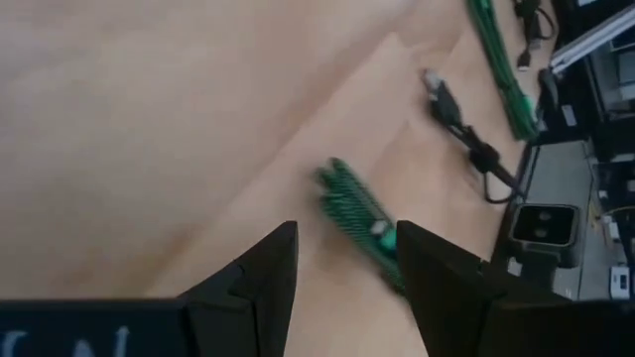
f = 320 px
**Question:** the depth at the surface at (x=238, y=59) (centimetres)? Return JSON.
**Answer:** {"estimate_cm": 13.1}

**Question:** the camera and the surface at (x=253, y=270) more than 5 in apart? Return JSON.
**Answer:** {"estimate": false}

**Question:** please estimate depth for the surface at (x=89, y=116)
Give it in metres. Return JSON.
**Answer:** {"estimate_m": 0.097}

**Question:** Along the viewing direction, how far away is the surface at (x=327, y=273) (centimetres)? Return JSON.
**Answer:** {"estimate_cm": 15.3}

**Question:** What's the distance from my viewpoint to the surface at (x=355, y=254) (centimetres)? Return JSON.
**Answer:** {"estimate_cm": 16.6}

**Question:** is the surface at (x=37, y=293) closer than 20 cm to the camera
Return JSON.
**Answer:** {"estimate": true}

